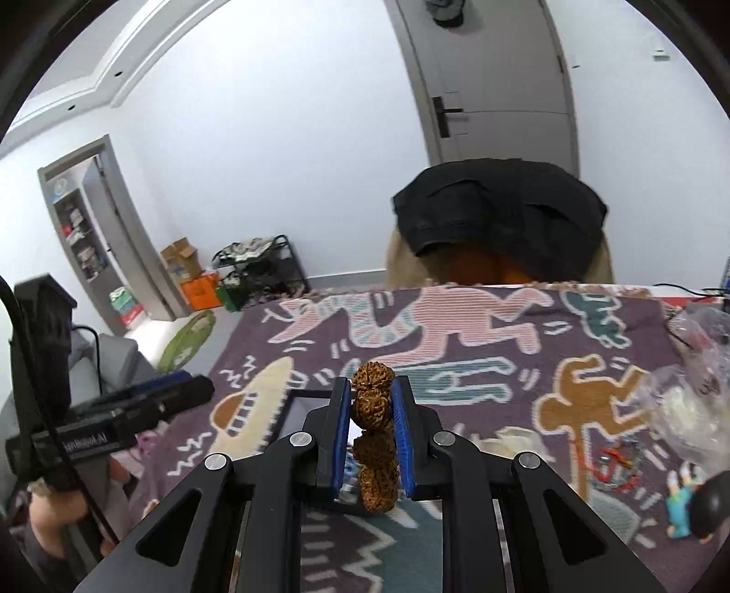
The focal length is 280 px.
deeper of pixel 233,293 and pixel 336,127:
Pixel 233,293.
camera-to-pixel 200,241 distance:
2056 millimeters.
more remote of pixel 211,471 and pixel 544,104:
Pixel 544,104.
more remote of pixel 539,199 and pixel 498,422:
Pixel 539,199.
